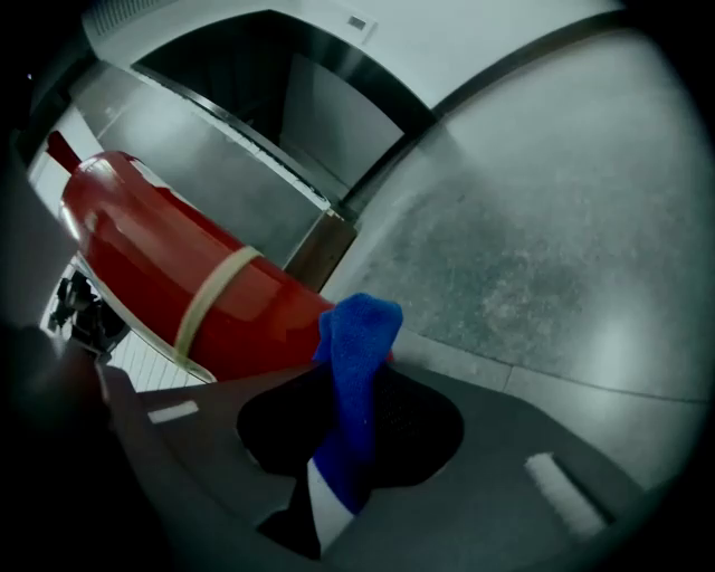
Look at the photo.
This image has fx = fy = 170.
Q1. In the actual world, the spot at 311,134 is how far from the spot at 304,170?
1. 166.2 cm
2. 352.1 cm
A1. 2

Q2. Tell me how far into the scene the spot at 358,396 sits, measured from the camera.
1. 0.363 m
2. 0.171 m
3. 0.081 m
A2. 3

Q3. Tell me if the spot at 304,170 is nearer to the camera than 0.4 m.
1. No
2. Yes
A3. 1

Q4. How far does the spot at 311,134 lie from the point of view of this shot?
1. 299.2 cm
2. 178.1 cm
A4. 1

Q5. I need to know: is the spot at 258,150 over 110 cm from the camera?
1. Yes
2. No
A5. 2

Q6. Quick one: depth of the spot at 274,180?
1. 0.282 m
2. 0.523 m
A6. 2

